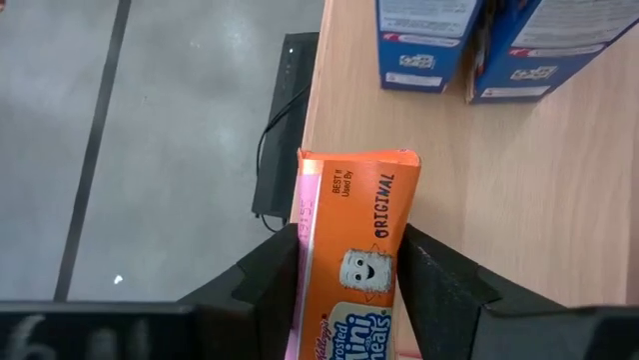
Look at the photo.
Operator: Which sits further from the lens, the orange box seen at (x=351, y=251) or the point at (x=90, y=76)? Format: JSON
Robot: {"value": "point at (x=90, y=76)"}
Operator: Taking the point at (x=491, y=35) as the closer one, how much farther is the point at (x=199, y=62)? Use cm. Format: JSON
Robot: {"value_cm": 131.7}
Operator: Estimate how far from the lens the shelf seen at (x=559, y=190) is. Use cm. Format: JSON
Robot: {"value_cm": 19.0}
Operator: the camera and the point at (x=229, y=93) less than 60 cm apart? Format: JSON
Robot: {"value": false}
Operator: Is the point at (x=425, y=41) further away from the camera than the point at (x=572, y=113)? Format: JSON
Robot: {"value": false}
